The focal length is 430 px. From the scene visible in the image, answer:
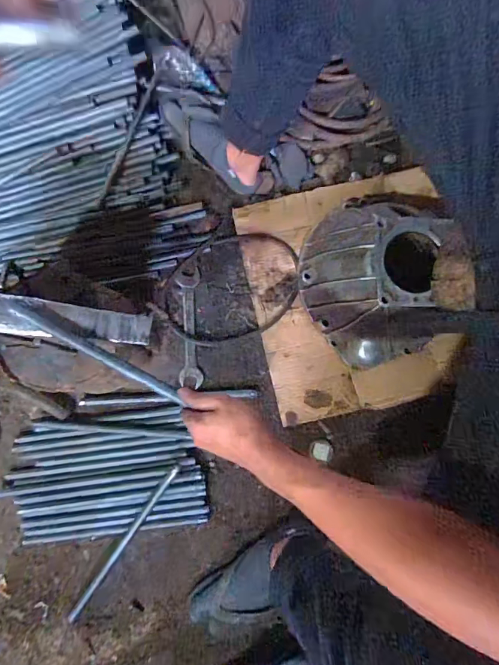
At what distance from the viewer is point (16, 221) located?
78.9 centimetres

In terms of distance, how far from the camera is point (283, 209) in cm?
84.5

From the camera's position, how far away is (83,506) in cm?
78.8

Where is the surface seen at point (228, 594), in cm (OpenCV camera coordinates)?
(-3.8, 44.7, 78.4)

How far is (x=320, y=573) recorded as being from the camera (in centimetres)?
63.2

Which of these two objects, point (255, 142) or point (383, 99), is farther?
point (383, 99)

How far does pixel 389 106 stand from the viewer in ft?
2.735

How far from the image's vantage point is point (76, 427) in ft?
2.648

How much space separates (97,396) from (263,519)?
0.377m

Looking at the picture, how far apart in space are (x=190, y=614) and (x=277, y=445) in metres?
0.525

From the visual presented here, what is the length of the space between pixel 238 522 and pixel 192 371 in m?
0.281

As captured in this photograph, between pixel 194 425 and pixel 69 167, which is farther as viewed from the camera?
pixel 69 167

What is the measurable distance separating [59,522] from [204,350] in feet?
1.310

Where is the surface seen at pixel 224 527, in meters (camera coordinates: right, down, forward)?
(-0.047, 0.346, 0.806)

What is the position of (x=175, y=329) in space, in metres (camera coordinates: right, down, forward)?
(-0.145, -0.009, 0.831)

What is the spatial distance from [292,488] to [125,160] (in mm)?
687

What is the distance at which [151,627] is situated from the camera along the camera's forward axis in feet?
2.613

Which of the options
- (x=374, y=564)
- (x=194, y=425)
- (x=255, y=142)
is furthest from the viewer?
(x=255, y=142)

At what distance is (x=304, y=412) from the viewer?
83.0 cm

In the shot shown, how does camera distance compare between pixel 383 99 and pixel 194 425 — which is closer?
pixel 194 425

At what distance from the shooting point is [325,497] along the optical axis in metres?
0.386

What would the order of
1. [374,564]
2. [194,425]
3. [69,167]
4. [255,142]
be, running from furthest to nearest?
[69,167] > [255,142] > [194,425] > [374,564]

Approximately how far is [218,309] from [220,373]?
0.125m
